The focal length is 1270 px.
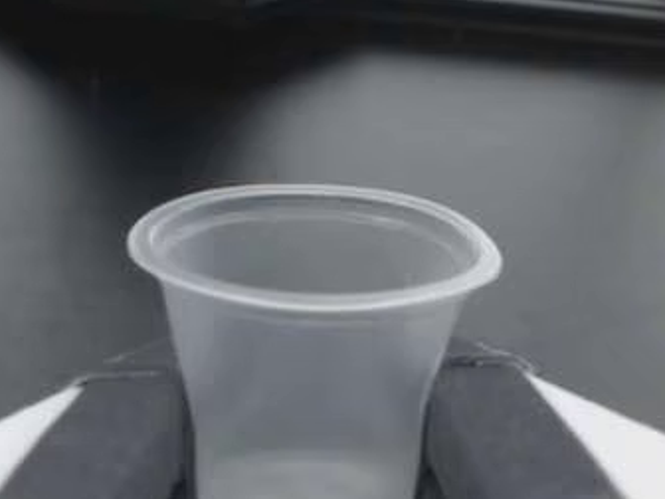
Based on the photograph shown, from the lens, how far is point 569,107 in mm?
552

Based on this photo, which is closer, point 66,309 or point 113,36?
point 66,309

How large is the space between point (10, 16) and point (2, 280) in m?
0.190

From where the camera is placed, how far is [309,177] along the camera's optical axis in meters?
0.484

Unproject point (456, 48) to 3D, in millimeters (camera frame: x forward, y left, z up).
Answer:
(584, -57, 92)

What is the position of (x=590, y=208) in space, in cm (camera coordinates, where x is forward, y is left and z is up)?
(48.8, -9.9, 1.6)

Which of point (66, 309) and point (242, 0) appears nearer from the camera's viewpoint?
point (66, 309)

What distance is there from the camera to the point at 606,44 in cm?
60.5

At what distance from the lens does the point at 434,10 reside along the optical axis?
0.598 metres

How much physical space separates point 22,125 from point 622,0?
0.293 metres

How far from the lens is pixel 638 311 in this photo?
43.8 centimetres

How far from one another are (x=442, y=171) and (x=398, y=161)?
0.018 m

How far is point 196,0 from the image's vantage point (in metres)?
0.551

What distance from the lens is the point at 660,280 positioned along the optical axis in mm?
455

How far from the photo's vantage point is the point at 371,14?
1.959 feet

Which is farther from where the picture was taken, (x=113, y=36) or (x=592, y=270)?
(x=113, y=36)

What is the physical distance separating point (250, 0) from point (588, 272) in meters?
0.201

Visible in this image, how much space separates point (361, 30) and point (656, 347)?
0.766 ft

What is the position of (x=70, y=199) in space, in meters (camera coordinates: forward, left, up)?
(0.454, 0.094, 0.018)

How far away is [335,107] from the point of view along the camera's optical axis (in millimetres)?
529

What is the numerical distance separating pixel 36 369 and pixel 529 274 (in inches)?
6.89
